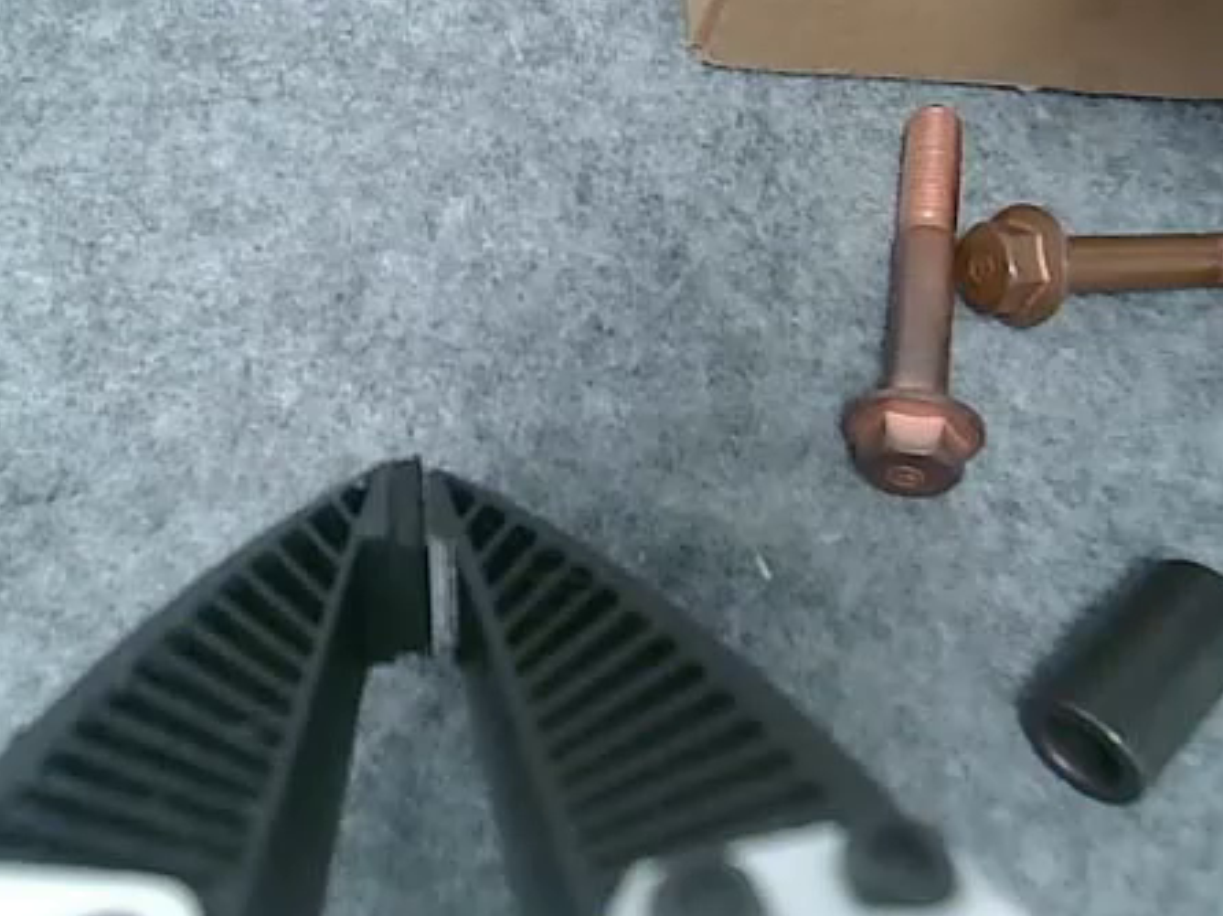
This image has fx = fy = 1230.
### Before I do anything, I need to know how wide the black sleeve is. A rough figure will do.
23 mm

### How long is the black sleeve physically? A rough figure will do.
38 mm

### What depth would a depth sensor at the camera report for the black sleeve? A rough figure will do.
173 mm

